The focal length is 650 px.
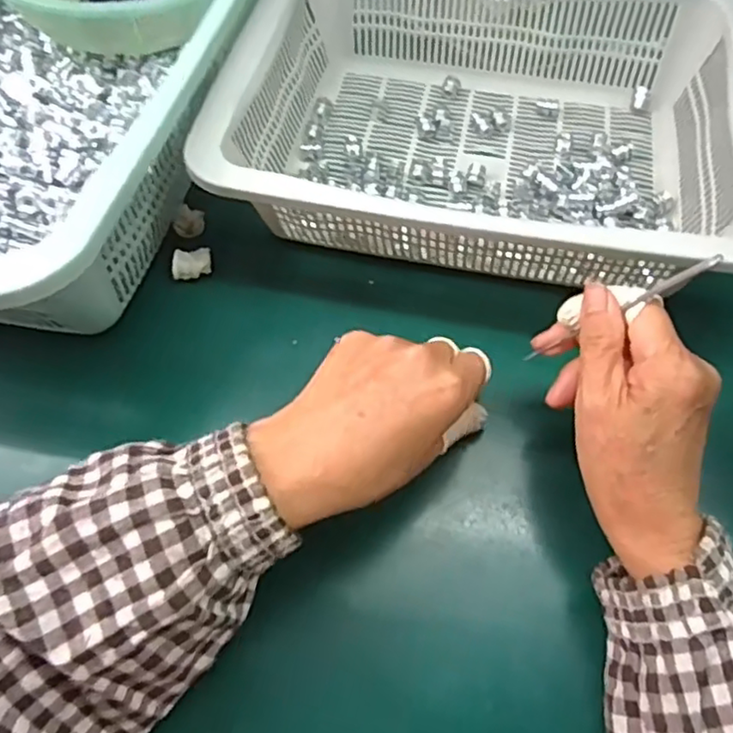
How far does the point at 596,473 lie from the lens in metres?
0.28

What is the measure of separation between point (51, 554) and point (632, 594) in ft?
0.75

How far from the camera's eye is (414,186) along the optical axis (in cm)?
44.1

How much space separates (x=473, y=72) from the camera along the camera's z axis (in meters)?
0.49

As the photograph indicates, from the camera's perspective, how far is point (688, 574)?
0.883 feet

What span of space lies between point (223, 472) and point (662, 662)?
0.621 ft

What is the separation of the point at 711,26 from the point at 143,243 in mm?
401

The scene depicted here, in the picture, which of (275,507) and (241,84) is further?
(241,84)

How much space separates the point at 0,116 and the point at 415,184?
26.7 cm

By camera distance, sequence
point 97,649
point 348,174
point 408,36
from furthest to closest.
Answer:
point 408,36, point 348,174, point 97,649

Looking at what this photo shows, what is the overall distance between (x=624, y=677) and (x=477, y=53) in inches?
17.31

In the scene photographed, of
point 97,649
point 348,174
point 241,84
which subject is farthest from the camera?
point 348,174

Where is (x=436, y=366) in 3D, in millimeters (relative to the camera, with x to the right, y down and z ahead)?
(32, 0, 298)

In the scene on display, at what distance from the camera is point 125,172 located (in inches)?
12.17

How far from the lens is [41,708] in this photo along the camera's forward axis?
10.81 inches

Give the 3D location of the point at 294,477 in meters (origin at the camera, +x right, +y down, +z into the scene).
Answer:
(-0.029, 0.044, 0.276)

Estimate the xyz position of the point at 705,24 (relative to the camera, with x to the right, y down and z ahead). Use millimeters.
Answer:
(234, -235, 406)

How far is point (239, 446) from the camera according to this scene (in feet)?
0.92

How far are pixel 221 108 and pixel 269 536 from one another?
0.805 feet

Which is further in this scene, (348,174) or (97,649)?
(348,174)

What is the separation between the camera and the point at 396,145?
467 mm

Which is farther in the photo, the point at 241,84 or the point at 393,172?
the point at 393,172

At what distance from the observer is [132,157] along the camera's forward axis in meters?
0.31
